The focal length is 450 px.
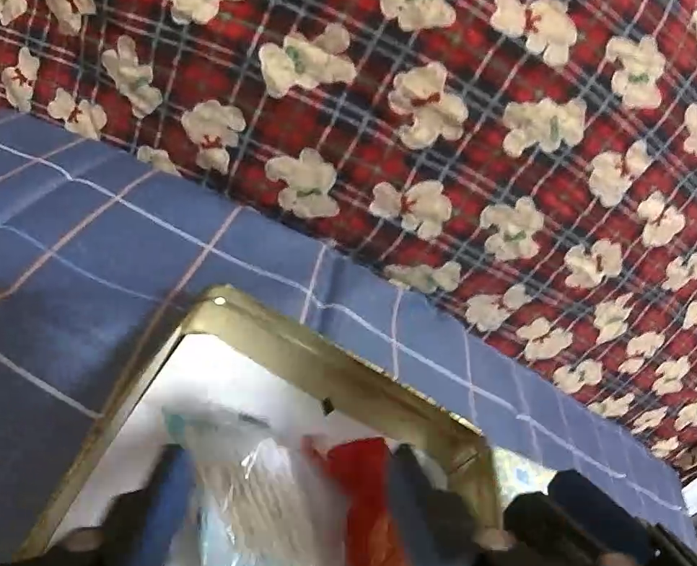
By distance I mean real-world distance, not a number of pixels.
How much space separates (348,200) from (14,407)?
317 millimetres

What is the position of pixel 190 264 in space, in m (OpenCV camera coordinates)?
(-0.116, -0.016, 0.312)

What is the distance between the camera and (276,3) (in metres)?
0.294

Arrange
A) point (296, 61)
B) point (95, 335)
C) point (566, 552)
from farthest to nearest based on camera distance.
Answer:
point (296, 61) > point (95, 335) > point (566, 552)

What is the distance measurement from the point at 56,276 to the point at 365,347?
0.234m

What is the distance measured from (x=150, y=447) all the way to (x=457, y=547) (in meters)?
0.157

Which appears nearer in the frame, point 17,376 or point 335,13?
point 17,376

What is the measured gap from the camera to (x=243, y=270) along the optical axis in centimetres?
33.9

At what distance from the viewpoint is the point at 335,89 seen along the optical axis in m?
0.338

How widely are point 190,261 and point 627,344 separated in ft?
1.741

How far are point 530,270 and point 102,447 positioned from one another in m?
0.417

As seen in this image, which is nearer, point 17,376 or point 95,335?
point 17,376

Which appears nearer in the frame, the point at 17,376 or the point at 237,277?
the point at 17,376

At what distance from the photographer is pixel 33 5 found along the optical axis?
0.290m

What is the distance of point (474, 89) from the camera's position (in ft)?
1.078

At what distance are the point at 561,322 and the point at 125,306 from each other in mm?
458

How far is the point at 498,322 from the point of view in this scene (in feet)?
1.597

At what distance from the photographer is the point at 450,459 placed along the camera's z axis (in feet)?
0.868

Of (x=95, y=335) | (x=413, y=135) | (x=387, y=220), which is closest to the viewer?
(x=95, y=335)

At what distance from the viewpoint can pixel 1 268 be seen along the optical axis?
0.682ft

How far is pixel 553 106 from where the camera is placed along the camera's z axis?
0.330 m

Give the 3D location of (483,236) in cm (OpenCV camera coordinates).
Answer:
(13.2, -4.7, 41.6)

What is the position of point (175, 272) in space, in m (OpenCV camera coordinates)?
(-0.122, -0.010, 0.297)
